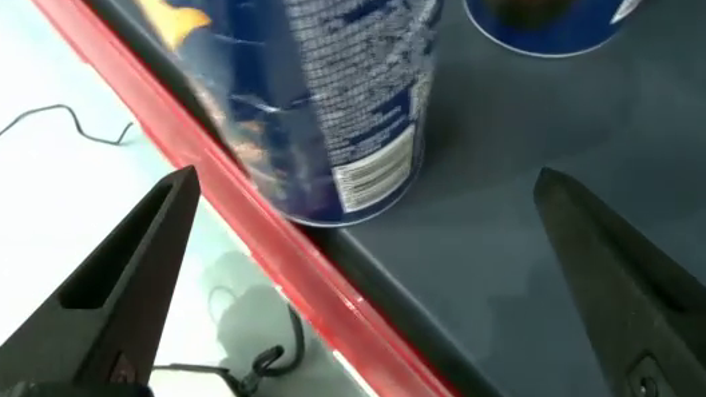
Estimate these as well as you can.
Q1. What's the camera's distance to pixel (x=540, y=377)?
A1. 13.3 centimeters, roughly.

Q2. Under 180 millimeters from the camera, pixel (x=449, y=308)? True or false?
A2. True

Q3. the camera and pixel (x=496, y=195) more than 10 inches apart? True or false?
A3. False

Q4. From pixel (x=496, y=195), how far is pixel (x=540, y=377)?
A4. approx 6.0 centimeters

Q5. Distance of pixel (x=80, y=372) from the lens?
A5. About 6.4 centimeters from the camera.

